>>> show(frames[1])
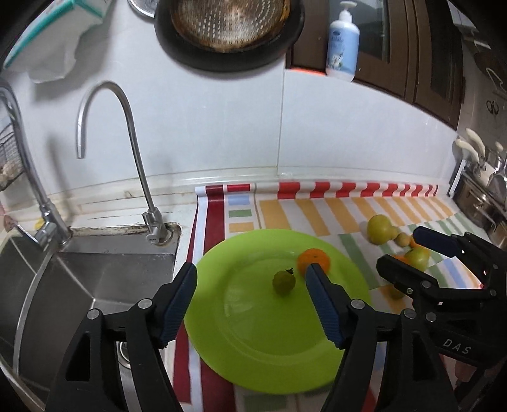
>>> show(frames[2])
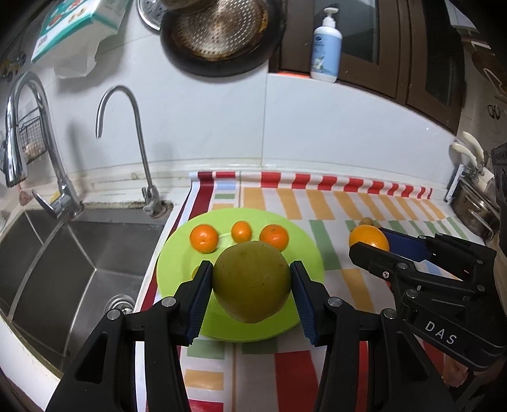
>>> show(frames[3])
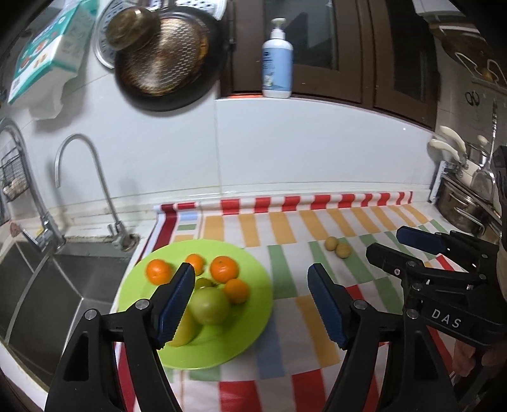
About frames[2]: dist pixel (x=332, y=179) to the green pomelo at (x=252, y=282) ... 15.1 inches
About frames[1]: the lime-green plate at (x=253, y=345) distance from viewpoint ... 6.5 inches
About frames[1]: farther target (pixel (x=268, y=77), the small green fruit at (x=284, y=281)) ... Pixel (x=268, y=77)
